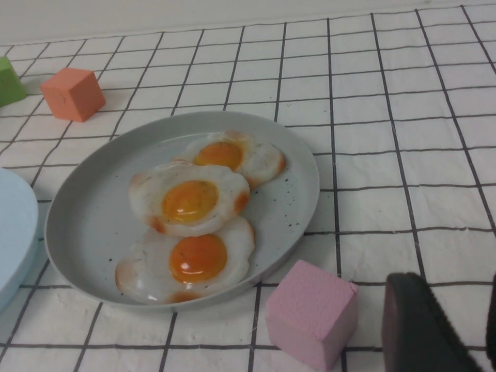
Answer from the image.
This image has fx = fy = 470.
**Find the true width of the pink block.
(a) 1.8in
(b) 4.3in
(c) 2.8in**
a

**What depth would a depth sensor at the camera report for the grey plate @ (94, 229)?
(a) 19.2in
(b) 13.1in**
b

